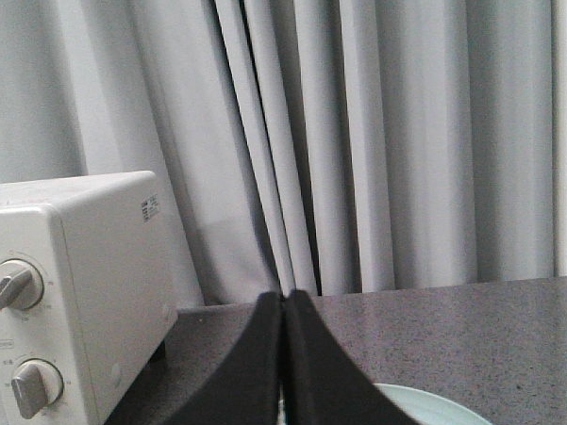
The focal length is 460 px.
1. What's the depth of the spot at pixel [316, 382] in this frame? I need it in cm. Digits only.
7.5
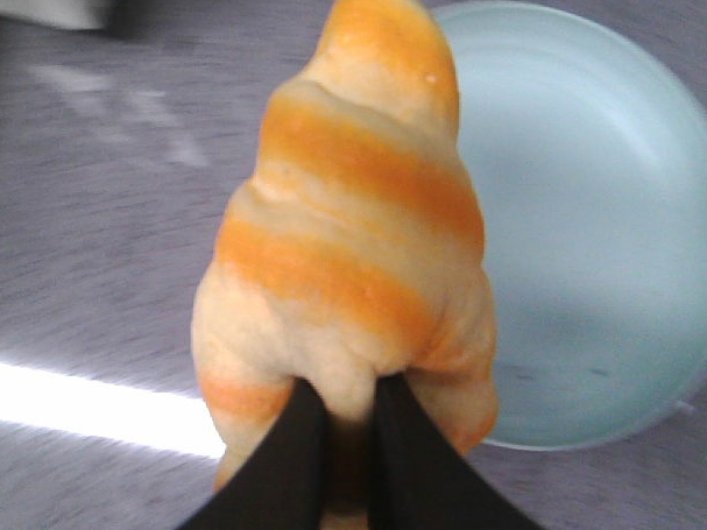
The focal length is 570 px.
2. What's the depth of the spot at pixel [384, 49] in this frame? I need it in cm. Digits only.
12.2
